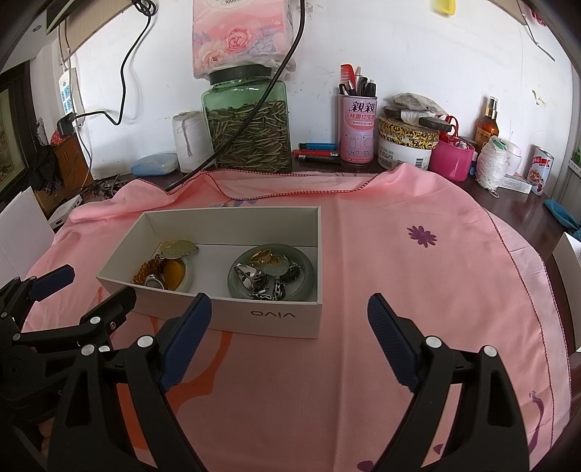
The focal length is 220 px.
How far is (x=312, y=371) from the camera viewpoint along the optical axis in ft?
0.412

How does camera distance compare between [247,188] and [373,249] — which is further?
[247,188]

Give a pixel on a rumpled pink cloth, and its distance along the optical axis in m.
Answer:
[399, 276], 0.176 m

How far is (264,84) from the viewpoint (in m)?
0.233

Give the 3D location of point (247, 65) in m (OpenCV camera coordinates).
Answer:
(-0.050, -0.211, 0.211)

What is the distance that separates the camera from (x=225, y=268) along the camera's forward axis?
19.9 centimetres

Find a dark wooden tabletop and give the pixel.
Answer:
(523, 203)

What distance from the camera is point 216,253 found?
213mm

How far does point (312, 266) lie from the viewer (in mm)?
181

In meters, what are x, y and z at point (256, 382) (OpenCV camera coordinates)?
(-0.021, 0.095, 0.122)

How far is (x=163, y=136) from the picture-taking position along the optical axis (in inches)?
16.04

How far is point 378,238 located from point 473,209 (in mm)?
153

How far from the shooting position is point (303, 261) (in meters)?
0.187

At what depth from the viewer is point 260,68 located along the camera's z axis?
0.722ft

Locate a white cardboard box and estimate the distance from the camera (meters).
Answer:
(276, 318), 0.126 meters

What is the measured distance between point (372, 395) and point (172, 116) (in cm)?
53.8

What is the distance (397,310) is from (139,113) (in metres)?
0.584

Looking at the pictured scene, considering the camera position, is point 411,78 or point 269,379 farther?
point 411,78

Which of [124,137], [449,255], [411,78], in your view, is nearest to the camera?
[449,255]

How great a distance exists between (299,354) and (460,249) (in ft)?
0.643
